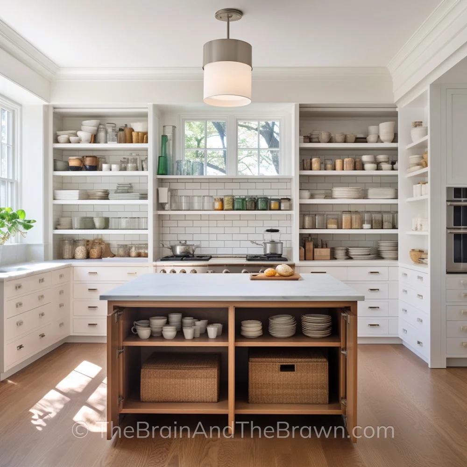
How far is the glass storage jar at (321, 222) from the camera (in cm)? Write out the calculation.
Opposite edges: (320, 214), (320, 229)
Actual span ~ 18.3 cm
Span in pixels = 229 - 214 = 15 px
Focal length ~ 450 px
Distance = focal length * actual span / span in pixels = 450 * 18.3 / 15 = 549.0 cm
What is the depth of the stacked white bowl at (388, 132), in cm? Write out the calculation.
Opposite edges: (387, 121), (387, 143)
Actual span ~ 25.9 cm
Span in pixels = 143 - 121 = 22 px
Distance = focal length * actual span / span in pixels = 450 * 25.9 / 22 = 529.8 cm
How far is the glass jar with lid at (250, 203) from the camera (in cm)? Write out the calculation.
Opposite edges: (251, 196), (250, 210)
Actual span ~ 18.1 cm
Span in pixels = sqrt((251 - 250)**2 + (210 - 196)**2) = 14 px
Distance = focal length * actual span / span in pixels = 450 * 18.1 / 14 = 581.8 cm
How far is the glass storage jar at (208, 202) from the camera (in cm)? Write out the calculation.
Opposite edges: (208, 195), (208, 210)
Actual span ~ 18.7 cm
Span in pixels = 210 - 195 = 15 px
Distance = focal length * actual span / span in pixels = 450 * 18.7 / 15 = 561.0 cm
